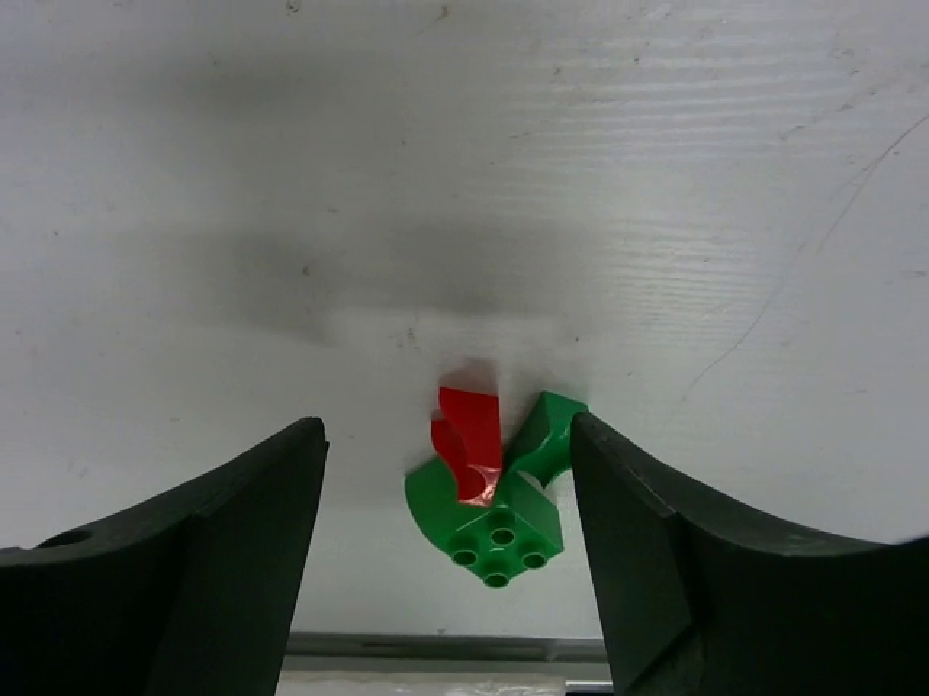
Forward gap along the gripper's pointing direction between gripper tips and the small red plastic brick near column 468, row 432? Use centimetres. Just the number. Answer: 0.9
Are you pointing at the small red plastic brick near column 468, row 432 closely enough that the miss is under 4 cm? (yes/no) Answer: yes
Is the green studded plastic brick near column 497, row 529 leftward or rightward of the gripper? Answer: right
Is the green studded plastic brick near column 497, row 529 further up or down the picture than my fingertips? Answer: down
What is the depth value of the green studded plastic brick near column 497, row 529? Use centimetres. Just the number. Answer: 17.9
